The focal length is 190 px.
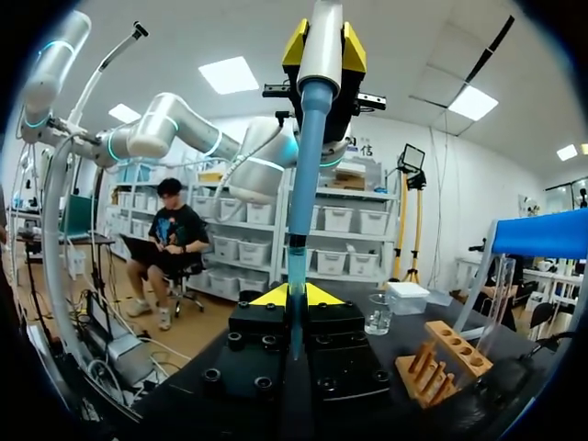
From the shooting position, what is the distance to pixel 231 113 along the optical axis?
2.681 metres

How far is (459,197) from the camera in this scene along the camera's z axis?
2085mm

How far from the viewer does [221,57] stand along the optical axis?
146.3cm

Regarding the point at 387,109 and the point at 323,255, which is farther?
the point at 387,109

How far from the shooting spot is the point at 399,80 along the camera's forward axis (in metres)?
1.542

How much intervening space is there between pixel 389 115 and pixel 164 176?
10.634 ft

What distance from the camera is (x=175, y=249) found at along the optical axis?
138.0 cm

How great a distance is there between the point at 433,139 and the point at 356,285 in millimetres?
2358

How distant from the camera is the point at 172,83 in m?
1.753

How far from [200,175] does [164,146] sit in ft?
6.488

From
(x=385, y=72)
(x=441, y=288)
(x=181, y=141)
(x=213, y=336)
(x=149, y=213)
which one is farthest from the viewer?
(x=181, y=141)

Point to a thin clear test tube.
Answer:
(294,270)

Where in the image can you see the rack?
(440, 361)

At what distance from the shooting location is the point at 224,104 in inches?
95.29

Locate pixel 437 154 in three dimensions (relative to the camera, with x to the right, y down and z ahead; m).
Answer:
(2.036, -0.867, 2.184)

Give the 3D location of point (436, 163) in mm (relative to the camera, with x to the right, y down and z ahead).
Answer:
(1981, -718, 2175)

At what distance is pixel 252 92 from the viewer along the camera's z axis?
7.043 ft

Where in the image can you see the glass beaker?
(377, 315)

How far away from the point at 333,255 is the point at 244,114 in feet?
8.042

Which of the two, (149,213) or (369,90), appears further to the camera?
(149,213)
